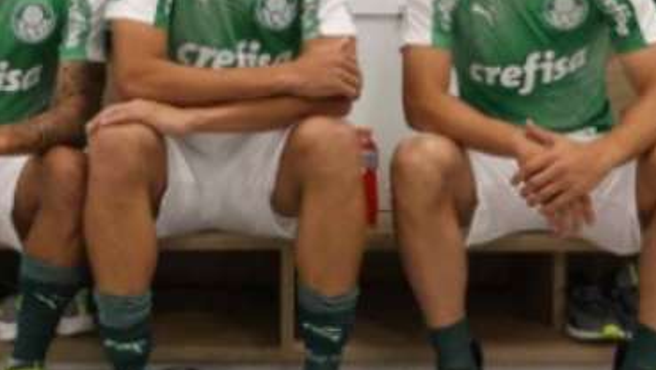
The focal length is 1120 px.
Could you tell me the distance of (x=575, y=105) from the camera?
2.30m

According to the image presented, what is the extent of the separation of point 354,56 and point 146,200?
0.48m

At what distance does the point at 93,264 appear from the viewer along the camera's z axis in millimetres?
1945

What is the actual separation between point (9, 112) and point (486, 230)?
97 cm

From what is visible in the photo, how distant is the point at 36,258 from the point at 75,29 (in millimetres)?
458

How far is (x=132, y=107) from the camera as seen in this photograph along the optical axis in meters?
1.99

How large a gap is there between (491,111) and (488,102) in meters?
0.02

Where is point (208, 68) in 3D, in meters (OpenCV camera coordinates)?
(-0.23, -0.22, 2.12)

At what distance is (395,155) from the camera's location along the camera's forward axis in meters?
2.09

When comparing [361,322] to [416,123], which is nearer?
[416,123]

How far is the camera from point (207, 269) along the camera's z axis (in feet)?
10.2

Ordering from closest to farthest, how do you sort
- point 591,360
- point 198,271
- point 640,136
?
point 640,136 < point 591,360 < point 198,271

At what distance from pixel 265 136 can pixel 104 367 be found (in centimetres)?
71

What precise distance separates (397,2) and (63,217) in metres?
1.12

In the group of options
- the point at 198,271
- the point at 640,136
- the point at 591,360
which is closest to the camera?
the point at 640,136

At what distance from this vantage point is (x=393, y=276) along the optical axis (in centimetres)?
308

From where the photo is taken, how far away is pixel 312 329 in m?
2.00

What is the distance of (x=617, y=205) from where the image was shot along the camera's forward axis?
2146 millimetres

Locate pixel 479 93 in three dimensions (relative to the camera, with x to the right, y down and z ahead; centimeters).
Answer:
(31, -19, 229)

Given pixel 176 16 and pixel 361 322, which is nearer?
pixel 176 16

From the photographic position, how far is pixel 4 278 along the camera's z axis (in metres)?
2.75

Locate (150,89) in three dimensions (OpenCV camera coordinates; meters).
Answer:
(-0.33, -0.17, 2.04)
